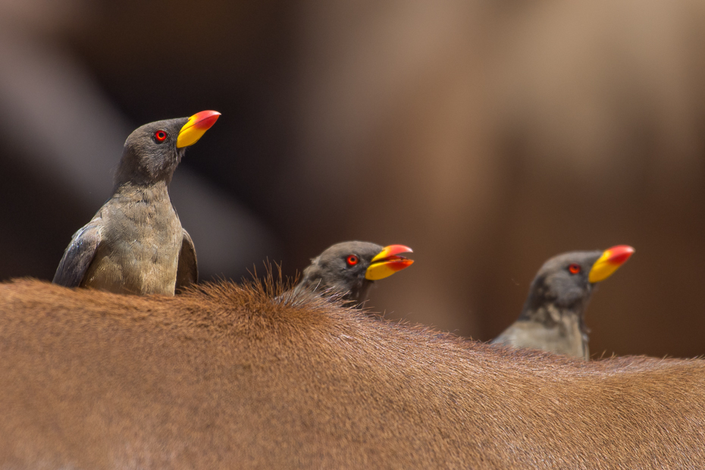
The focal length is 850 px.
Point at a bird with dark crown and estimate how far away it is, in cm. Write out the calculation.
Location: (139, 218)
Endpoints: (111, 291), (182, 118)
Size in pixels = √((182 - 111)² + (291 - 118)²) = 187 px
Physical size ≈ 8.7 cm
Depth = focal length × physical size / size in pixels = 850 × 8.7 / 187 = 39.5 cm
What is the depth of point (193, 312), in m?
0.328
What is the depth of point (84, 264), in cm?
38.4
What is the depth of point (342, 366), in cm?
33.0
